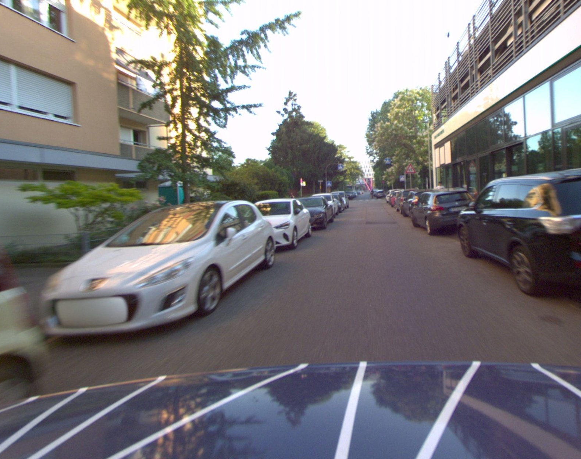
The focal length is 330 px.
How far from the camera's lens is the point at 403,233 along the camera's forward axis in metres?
12.2

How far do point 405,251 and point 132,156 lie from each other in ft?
46.5

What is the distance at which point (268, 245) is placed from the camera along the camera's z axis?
7474mm

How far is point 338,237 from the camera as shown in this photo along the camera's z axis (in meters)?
12.1

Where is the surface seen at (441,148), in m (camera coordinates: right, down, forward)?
(11.13, -5.83, 22.27)

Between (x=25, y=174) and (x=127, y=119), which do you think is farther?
(x=127, y=119)

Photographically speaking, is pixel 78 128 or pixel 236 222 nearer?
pixel 236 222

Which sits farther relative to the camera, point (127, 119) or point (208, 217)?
point (127, 119)

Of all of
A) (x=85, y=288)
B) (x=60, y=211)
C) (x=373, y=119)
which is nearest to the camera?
(x=85, y=288)

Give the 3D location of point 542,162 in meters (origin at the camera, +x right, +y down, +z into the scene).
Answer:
(38.52, -9.98, 43.32)

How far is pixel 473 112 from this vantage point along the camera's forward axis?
48.2 feet

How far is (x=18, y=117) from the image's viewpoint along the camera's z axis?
419 inches

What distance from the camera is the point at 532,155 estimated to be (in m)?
46.2

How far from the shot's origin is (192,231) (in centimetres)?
552

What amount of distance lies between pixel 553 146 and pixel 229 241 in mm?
9403

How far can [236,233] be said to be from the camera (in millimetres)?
6173

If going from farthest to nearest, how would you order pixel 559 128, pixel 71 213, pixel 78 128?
pixel 78 128 → pixel 71 213 → pixel 559 128

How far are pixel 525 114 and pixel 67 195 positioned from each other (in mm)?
13904

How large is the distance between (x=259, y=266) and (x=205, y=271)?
2150 mm

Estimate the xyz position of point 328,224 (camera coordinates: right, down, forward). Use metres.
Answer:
(2.08, -0.24, 16.83)

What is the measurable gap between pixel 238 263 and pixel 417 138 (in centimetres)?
3305

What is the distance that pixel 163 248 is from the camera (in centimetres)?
515

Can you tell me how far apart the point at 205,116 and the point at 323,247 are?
30.6ft
